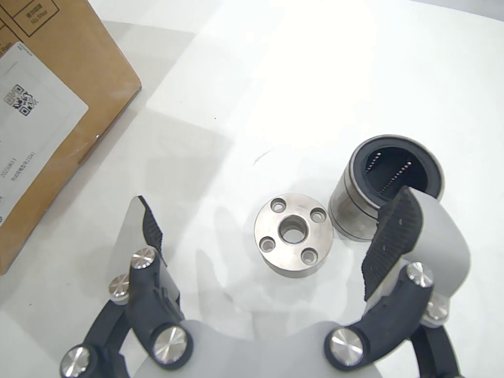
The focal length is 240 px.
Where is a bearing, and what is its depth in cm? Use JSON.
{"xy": [355, 206], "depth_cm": 13.5}
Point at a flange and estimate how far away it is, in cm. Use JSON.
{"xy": [301, 243], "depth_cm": 16.0}
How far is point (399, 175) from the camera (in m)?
0.149
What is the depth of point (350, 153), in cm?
21.1
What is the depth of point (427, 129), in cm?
21.2
